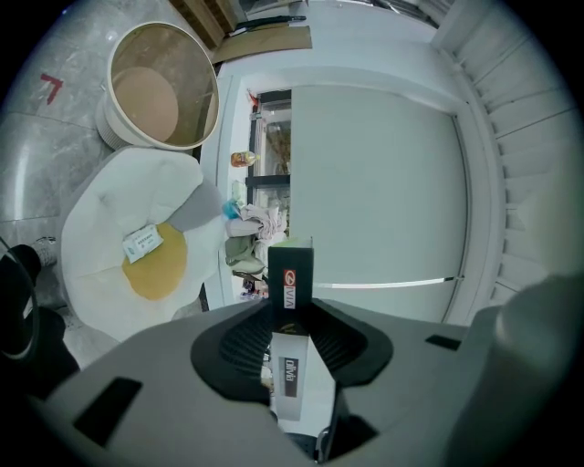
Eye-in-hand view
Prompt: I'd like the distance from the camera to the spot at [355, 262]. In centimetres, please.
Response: It's about 98.6 centimetres away.

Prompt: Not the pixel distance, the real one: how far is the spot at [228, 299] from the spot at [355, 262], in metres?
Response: Around 1.023 metres, point to point.

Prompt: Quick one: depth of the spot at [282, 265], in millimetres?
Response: The spot at [282, 265] sits about 101 millimetres away.

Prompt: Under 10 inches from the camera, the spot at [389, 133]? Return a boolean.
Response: False

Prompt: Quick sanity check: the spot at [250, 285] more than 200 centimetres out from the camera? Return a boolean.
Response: False

